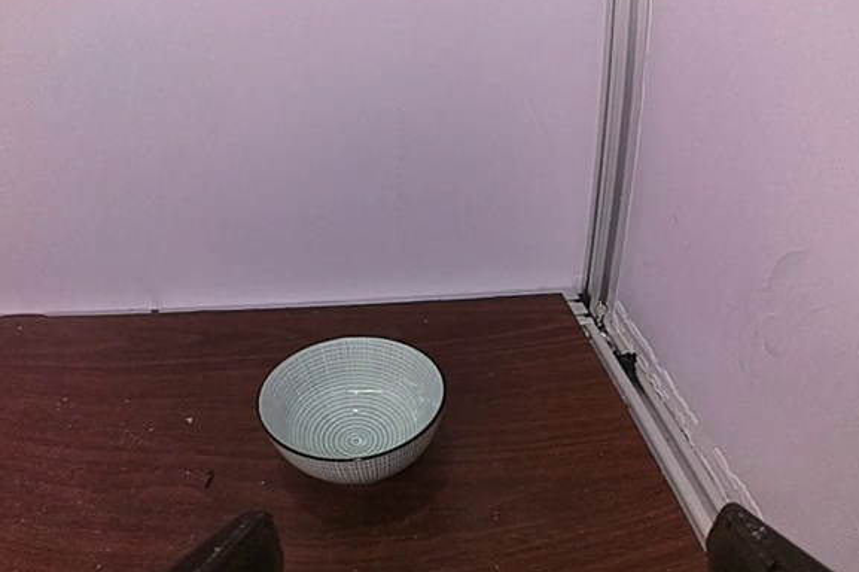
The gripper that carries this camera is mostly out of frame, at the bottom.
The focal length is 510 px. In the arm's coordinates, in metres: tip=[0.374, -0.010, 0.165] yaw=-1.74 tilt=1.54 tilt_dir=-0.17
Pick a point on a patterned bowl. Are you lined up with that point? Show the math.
Patterned bowl: pixel (349, 407)
Spot straight below the gripper: below the picture
Error right in the picture ≈ -0.089 m
Error up in the picture ≈ 0.185 m
Picture right, in the arm's axes = (cos(yaw), sin(yaw)) = (cos(-1.74), sin(-1.74)) = (-0.168, -0.986)
Picture up, in the arm's axes = (-sin(yaw), cos(yaw)) = (0.986, -0.168)
Move = error right × picture right + error up × picture up = -0.089 × (-0.168, -0.986) + 0.185 × (0.986, -0.168) = (0.197, 0.057) m
Target = tip + move = (0.374, -0.010) + (0.197, 0.057) = (0.571, 0.047) m
Distance to move = √(0.197² + 0.057²) = 0.205 m
Lined up (within 0.02 m)? 0.205 ≥ 0.02, so no
